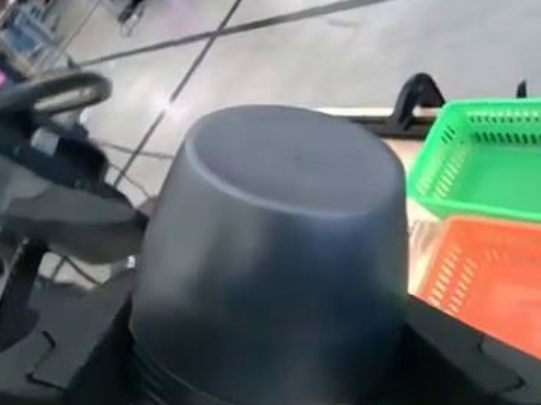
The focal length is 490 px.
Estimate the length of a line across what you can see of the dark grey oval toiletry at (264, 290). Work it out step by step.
True size ≈ 4.3 cm
Endpoints: (136, 290), (407, 290)
Apparent size = 407 - 136 = 271 px
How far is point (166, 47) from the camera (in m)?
3.60
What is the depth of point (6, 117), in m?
0.17
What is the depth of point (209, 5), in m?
3.50
